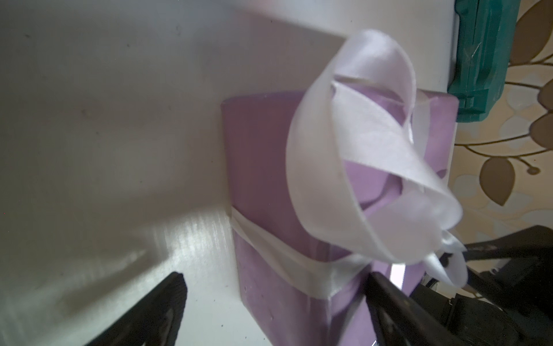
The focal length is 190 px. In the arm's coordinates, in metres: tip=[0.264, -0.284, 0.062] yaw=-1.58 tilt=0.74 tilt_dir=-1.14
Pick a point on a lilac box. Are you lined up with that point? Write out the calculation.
Lilac box: at (290, 317)
Spot straight below the gripper: (276, 282)
Gap right in the image: about 0.000 m
Gap up in the image: about -0.012 m
Image right, in the arm's axes = (cos(yaw), sin(yaw)) = (cos(-1.58), sin(-1.58)) = (-0.009, -1.000)
Image up, in the arm's axes = (-sin(yaw), cos(yaw)) = (1.000, -0.009)
Move = gap right * image right + gap up * image up = 0.000 * (-0.009, -1.000) + (-0.012) * (1.000, -0.009) = (-0.012, 0.000) m
Goal = tip + move = (0.264, -0.284) + (-0.012, 0.000) = (0.252, -0.284) m
Distance to move = sqrt((-0.012)^2 + 0.000^2) = 0.012 m
Lined up (within 0.02 m)? 0.012 < 0.02, so yes
